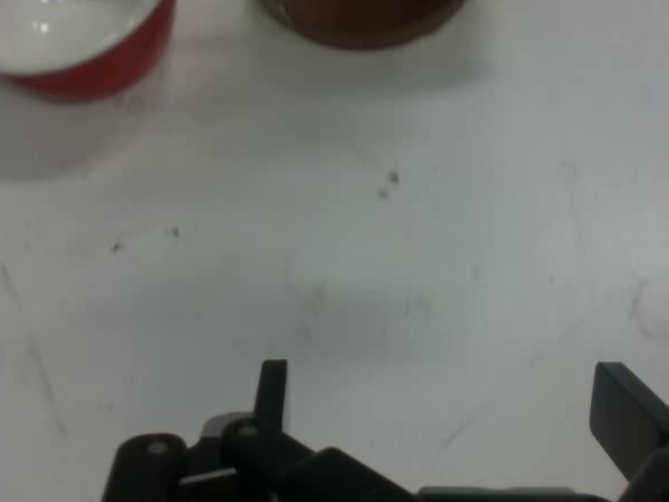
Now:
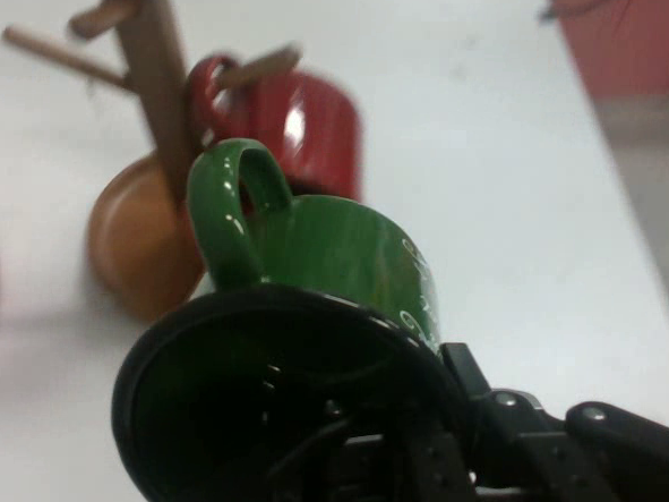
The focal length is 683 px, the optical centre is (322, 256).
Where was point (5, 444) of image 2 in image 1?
[192, 144]
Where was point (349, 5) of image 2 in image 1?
out of view
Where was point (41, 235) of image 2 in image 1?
out of view
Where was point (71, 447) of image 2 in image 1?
[252, 146]
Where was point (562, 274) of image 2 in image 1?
out of view
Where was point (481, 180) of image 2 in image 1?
out of view
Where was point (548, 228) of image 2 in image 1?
out of view
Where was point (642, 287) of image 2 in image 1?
out of view
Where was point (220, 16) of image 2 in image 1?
out of view
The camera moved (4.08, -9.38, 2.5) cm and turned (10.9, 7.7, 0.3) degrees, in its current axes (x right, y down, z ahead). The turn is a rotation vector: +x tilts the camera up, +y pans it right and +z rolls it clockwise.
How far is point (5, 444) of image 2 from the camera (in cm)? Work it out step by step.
Same point in image 1: (192, 144)
Lens distortion: small
Corrected for the turn = (192, 144) rotated by (-10.9, -7.7, -0.3) degrees = (96, 274)
Disparity in y = 274 - 444 = -170 px
Pixels from centre = 274 - 256 = 18 px
Depth = (focal length * move down - pixels from centre * move ahead) / disparity = (683 * (-9.38) - 18 * 2.5) / (-170) = (-6406.54 - 45) / (-170) = -6451.54 / (-170) = 38.0 cm
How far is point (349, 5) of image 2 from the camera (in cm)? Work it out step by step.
Same point in image 1: out of view, so can't triangulate
Depth: about 58.5 cm
